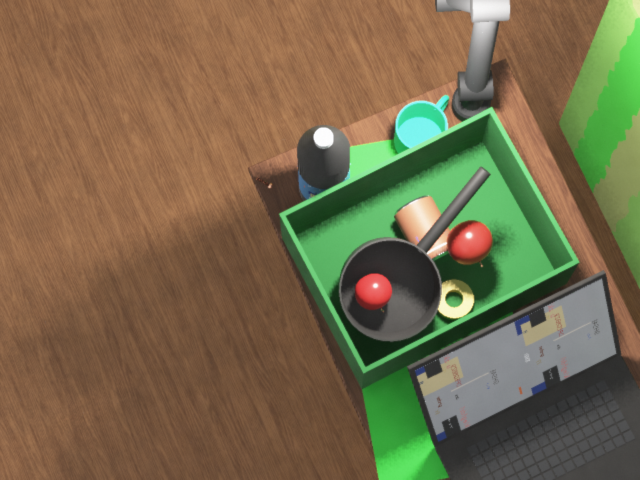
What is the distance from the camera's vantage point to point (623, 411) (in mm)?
3114

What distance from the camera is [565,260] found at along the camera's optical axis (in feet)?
10.063

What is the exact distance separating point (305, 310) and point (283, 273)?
93mm

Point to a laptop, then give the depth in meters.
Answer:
[536,394], 3.117 meters

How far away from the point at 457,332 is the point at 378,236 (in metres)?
0.241

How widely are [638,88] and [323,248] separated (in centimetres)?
64.3

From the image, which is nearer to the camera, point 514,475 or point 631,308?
point 514,475

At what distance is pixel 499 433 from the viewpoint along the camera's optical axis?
310.6cm

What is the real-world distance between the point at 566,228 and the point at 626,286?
2.396 ft

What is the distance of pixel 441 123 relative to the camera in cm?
320.2

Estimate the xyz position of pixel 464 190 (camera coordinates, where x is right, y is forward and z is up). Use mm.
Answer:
(236, 3000, 81)

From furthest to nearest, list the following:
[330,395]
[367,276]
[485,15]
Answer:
1. [330,395]
2. [367,276]
3. [485,15]

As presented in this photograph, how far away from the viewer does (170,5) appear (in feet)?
13.255

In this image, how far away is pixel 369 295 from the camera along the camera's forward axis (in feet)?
10.025

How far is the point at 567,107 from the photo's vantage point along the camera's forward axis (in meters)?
3.842

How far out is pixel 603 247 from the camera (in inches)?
153.85

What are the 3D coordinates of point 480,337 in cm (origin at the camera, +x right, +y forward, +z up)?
(25.9, 296.1, -15.7)

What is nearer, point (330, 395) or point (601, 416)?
point (601, 416)
